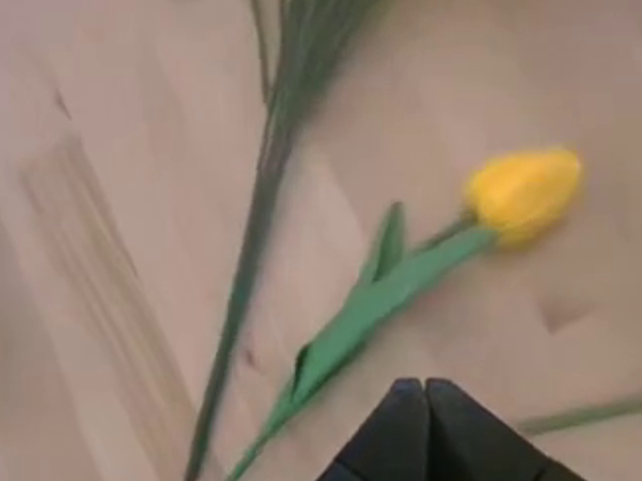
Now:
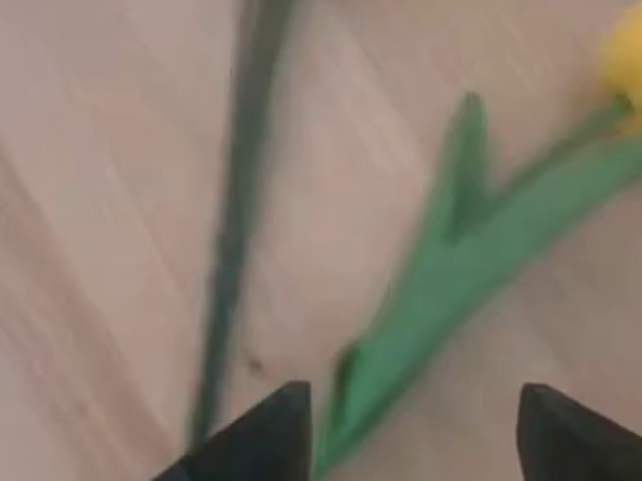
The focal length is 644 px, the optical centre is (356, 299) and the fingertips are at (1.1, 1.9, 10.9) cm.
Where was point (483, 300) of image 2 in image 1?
[392, 323]
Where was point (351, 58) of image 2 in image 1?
[327, 177]
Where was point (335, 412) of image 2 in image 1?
[296, 386]
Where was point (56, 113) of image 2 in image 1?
[146, 196]
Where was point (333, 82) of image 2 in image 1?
[315, 190]
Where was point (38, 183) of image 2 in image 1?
[131, 238]
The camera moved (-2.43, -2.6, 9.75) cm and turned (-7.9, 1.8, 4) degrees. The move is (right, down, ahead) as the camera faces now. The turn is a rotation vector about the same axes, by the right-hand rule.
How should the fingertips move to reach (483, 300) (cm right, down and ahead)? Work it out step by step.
In image 1: (392, 323)
Lens distortion: small
Without the rotation = (392, 323) rotated by (7.9, -1.8, -4) degrees = (370, 232)
Disparity in x = 370 - 483 = -113 px
Pixels from centre = 370 - 356 = 14 px
Depth = (focal length · move right - pixels from centre · move ahead) / disparity = (644 · (-2.43) - 14 · 9.75) / (-113) = (-1564.92 - 136.5) / (-113) = -1701.42 / (-113) = 15.1 cm
Right of the camera = (x - centre x) · depth / focal length = (483 - 356) · 15.1 / 644 = 3.0 cm
Down from the camera = (y - centre y) · depth / focal length = (300 - 299) · 15.1 / 644 = 0.0 cm
From the fingertips = (right, down, depth) - fingertips = (3.0, 0.0, 15.1) - (1.1, 1.9, 10.9) = (1.9, -1.9, 4.2) cm
If I closed now, would that point be between the fingertips? no
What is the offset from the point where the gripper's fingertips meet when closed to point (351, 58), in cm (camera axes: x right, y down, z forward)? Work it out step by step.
In image 1: (327, 177)
Lens distortion: small
Without the rotation = (327, 177) rotated by (7.9, -1.8, -4) degrees = (293, 85)
Disparity in x = 293 - 351 = -58 px
Pixels from centre = 293 - 356 = -63 px
Depth = (focal length · move right - pixels from centre · move ahead) / disparity = (644 · (-2.43) - (-63) · 9.75) / (-58) = (-1564.92 - (-614.25)) / (-58) = -950.67 / (-58) = 16.4 cm
Right of the camera = (x - centre x) · depth / focal length = (351 - 356) · 16.4 / 644 = -0.1 cm
Down from the camera = (y - centre y) · depth / focal length = (58 - 299) · 16.4 / 644 = -6.1 cm
From the fingertips = (right, down, depth) - fingertips = (-0.1, -6.1, 16.4) - (1.1, 1.9, 10.9) = (-1.2, -8.0, 5.5) cm
If I closed now, would that point be between the fingertips? no
